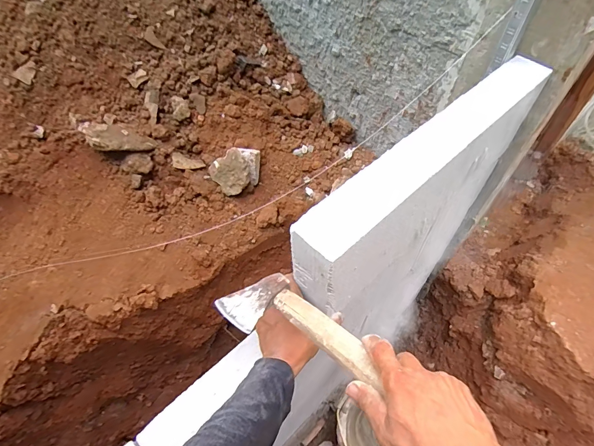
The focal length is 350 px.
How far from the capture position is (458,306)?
119.6 cm

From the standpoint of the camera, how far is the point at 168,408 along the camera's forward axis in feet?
1.627

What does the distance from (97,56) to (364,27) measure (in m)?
0.711

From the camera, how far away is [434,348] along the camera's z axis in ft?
4.241

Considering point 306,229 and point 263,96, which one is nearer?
point 306,229

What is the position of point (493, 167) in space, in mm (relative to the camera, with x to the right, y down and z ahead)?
(475, -131, 817)

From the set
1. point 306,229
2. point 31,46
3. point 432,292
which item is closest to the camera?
point 306,229

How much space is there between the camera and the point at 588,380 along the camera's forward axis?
34.07 inches

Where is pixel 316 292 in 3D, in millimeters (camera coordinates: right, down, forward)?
(30, 99, 493)

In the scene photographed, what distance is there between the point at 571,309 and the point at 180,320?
1.095 metres

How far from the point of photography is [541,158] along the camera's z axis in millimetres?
1705

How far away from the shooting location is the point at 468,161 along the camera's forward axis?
1.887ft

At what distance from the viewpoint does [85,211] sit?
881 millimetres

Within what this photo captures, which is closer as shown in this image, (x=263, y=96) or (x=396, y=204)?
(x=396, y=204)

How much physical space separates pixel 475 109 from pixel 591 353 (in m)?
0.801

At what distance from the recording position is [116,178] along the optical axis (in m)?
0.924

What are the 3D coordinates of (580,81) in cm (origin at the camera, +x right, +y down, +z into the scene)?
(118.0, -58.6, 139.8)

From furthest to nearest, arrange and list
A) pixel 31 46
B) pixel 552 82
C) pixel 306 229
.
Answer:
pixel 31 46 → pixel 552 82 → pixel 306 229

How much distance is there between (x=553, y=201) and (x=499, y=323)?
2.900 ft

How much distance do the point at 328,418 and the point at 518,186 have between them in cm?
150.7

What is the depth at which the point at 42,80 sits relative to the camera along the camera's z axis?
953mm

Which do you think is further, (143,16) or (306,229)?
(143,16)

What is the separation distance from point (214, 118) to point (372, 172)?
0.648 metres
